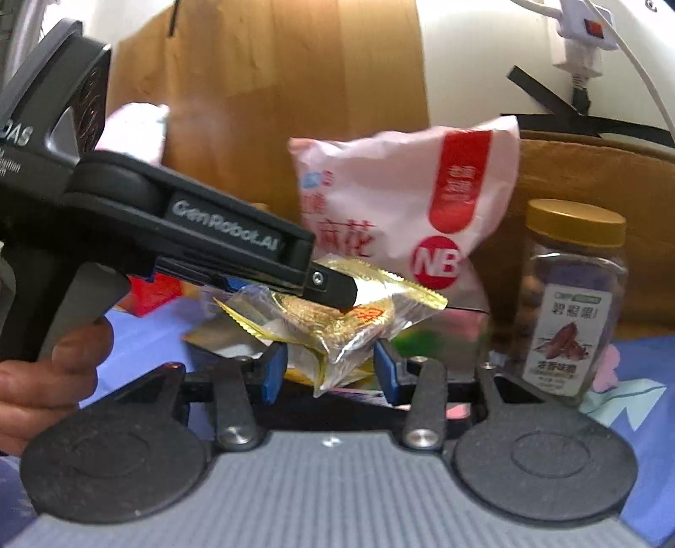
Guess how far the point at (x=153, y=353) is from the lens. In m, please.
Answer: 0.324 meters
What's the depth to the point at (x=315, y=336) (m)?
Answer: 0.139 meters
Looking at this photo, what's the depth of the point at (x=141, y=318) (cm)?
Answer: 41.2 centimeters
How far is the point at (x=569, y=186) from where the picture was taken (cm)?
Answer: 22.0 centimeters
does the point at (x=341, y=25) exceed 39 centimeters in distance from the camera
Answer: no
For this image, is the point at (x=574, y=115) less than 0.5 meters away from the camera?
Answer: yes
